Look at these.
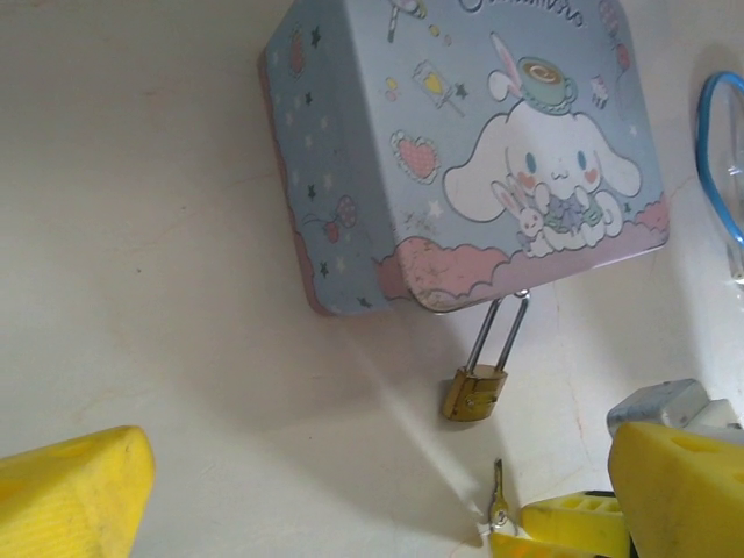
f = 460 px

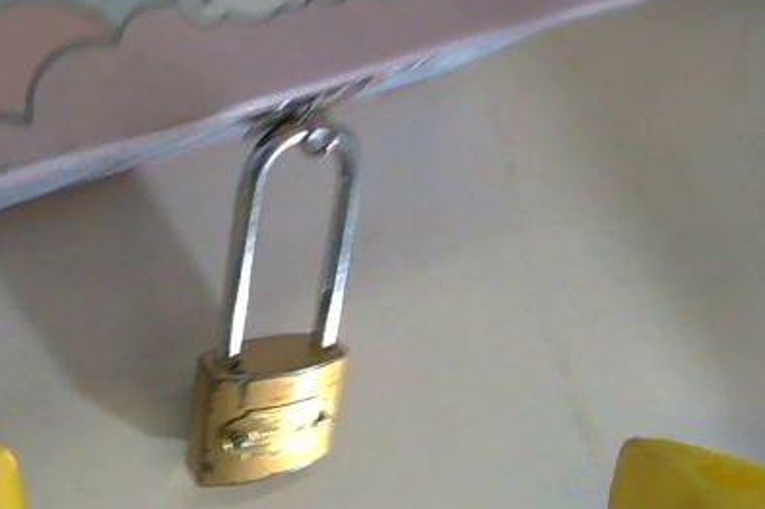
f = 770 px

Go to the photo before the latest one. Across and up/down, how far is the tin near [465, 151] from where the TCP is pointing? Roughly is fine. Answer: In the wrist camera view, aligning the jaws with the tin near [465, 151] takes a move of 30 mm to the right and 43 mm up.
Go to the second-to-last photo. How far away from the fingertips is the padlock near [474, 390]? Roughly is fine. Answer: The separation between the fingertips and the padlock near [474, 390] measures 135 mm.
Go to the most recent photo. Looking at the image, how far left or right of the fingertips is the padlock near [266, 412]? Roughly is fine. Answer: Seen from the wrist camera, the padlock near [266, 412] is offset from the fingertips by 9 mm to the left.
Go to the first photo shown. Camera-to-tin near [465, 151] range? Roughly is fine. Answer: The image puts the tin near [465, 151] at a depth of 157 mm.
